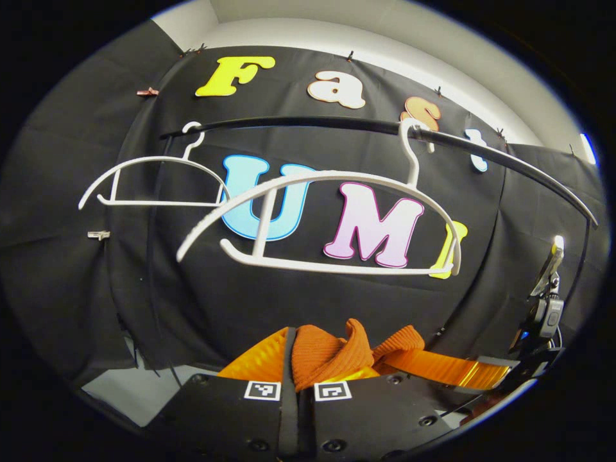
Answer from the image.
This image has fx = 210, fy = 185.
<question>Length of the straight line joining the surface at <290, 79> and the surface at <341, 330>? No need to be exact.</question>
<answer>About 118 centimeters apart.</answer>
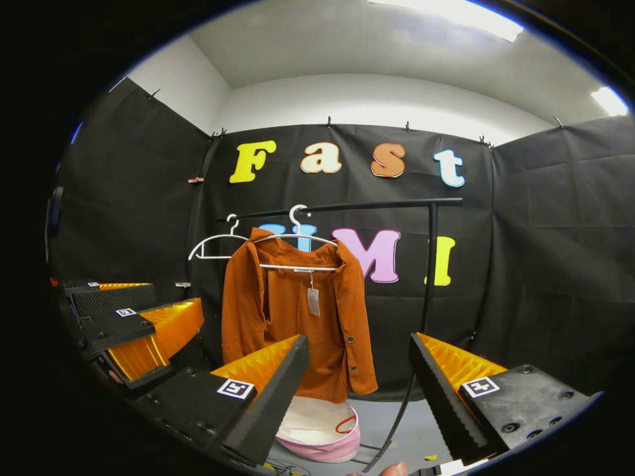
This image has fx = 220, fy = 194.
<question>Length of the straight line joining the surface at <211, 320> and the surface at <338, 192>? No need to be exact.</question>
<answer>About 117 centimeters apart.</answer>
